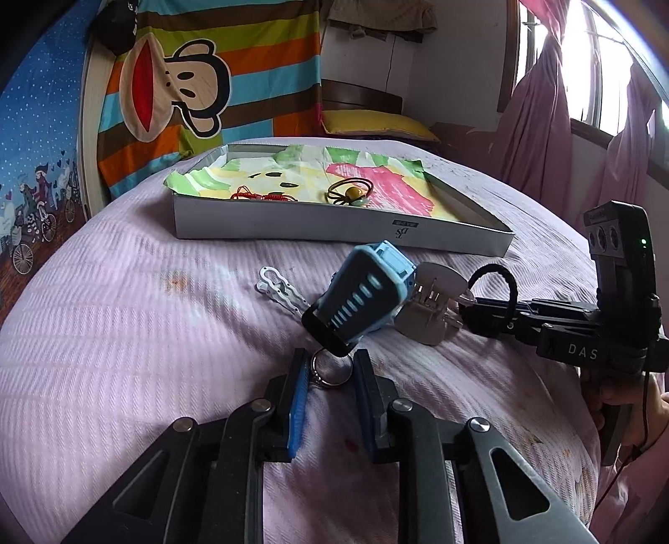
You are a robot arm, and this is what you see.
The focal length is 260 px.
Estimate the camera's range to the spot at pixel (243, 123). Round it.
The estimated depth of the spot at pixel (243, 123) from the camera is 46 inches.
distance from camera to the spot at pixel (518, 286)? Round it.
The distance between the camera and the spot at pixel (518, 286) comes out to 8 inches.
Is the camera more than 2 inches away from the spot at pixel (188, 288)? (Y/N)
Y
What's the camera's distance to the lilac bedspread at (126, 335)? Round it.
In camera coordinates, the lilac bedspread at (126, 335) has a depth of 3 inches.
From where the camera stands, is the spot at pixel (245, 244) or the white hair clip at (280, 289) closer?
Comparing how far the spot at pixel (245, 244) and the white hair clip at (280, 289) are from the camera, the nearer is the white hair clip at (280, 289).
How far does the shallow grey box at (293, 226) lie from the point of view of this shot? Round it.
The shallow grey box at (293, 226) sits 7 inches from the camera.
